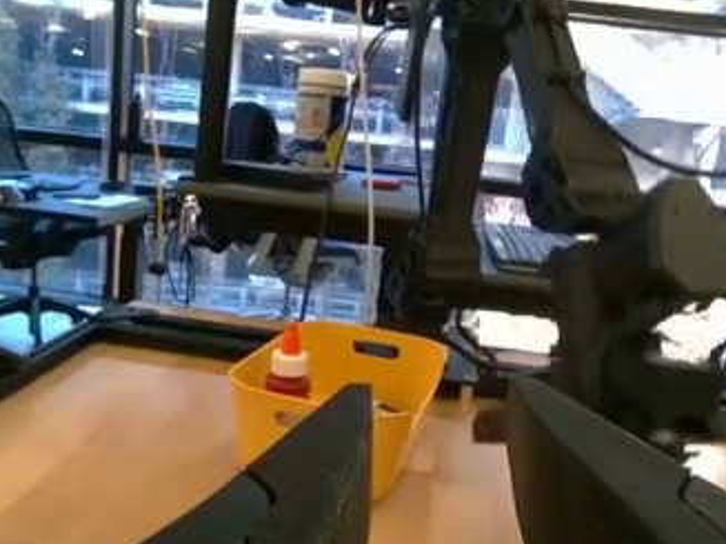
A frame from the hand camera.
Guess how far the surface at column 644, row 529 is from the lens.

61 mm

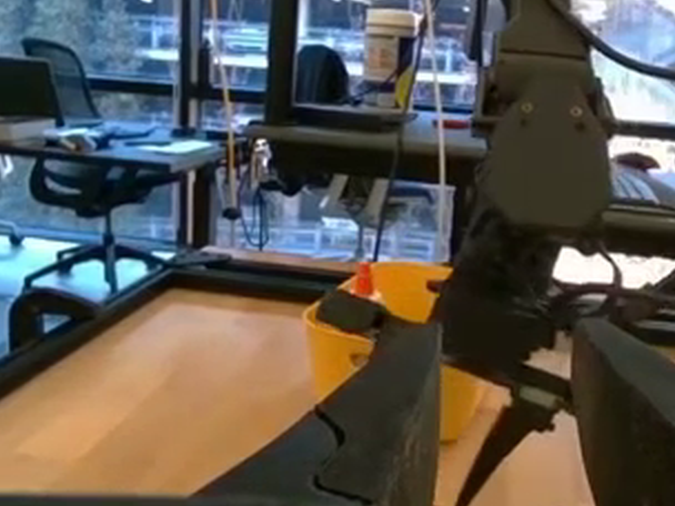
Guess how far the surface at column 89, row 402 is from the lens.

566 mm

